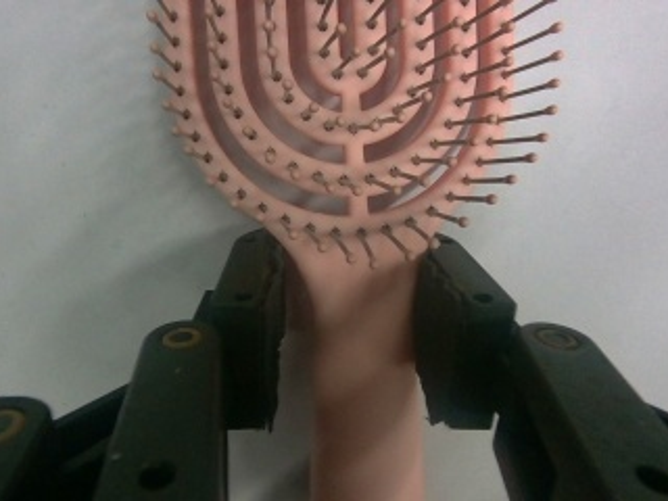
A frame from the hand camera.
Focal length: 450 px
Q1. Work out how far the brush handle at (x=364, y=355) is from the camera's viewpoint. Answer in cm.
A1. 8.4

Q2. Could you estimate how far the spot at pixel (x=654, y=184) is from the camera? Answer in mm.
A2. 115

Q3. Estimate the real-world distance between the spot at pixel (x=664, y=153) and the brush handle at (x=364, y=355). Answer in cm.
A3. 9.0

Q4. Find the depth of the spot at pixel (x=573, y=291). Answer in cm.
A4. 11.9

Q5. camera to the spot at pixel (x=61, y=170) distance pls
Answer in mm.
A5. 97

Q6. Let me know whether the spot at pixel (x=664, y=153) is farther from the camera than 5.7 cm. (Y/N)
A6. Y

